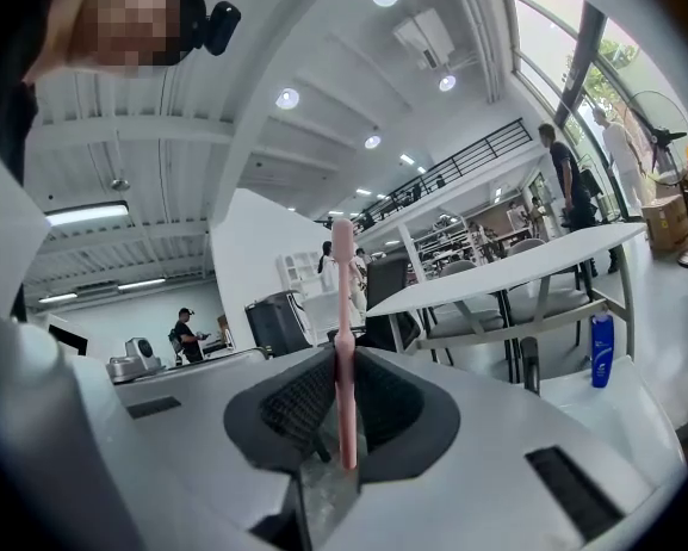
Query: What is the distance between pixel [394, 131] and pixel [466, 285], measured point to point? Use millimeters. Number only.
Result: 7091
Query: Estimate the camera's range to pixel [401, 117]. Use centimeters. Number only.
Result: 486
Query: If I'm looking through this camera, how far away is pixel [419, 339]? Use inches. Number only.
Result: 40
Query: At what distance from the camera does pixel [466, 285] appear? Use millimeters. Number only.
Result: 633
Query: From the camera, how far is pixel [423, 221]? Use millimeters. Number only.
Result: 6057
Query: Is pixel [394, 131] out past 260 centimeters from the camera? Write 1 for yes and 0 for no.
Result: 1
